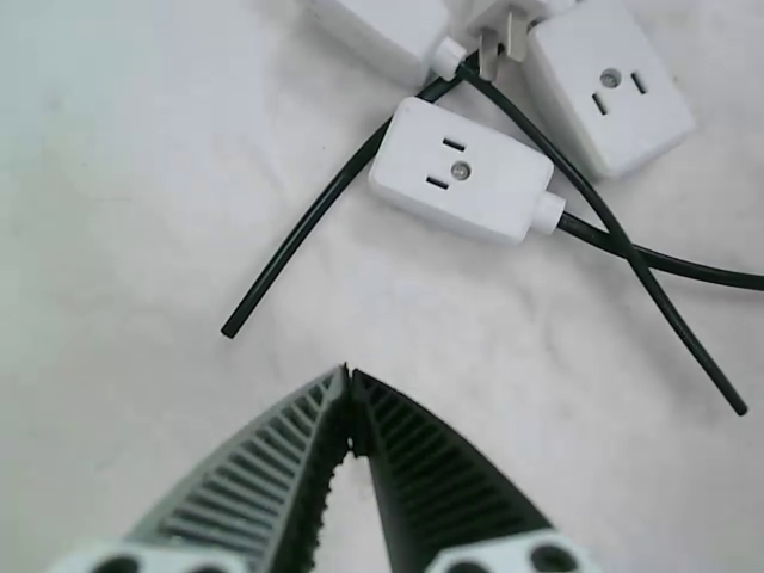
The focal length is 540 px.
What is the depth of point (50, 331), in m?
0.178
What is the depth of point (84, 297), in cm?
17.6
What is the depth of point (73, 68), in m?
0.171
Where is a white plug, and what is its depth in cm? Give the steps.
Location: (449, 170)
Edges: (383, 142), (560, 215)
Size in pixels = √((560 − 383)² + (215 − 142)²) = 191 px
True size ≈ 5.3 cm
Depth = focal length × true size / size in pixels = 540 × 5.3 / 191 = 15.0 cm
